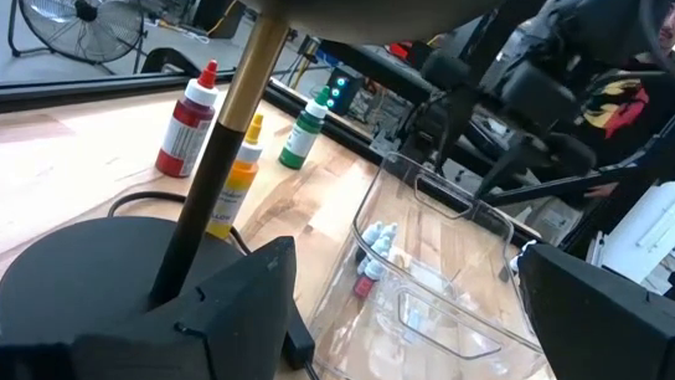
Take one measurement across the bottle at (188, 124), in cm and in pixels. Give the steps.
Actual size ≈ 12.8 cm
Opposite edges: (169, 175), (214, 60)
Size in pixels = √((214 - 169)² + (175 - 60)²) = 123 px
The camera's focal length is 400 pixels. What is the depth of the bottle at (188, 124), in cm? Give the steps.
Depth = focal length · actual size / size in pixels = 400 · 12.8 / 123 = 41.6 cm
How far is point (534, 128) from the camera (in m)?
0.374
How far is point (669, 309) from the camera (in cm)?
6.8
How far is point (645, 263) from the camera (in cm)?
256.1
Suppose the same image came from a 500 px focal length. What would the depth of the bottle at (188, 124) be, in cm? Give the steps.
Depth = focal length · actual size / size in pixels = 500 · 12.8 / 123 = 52.0 cm
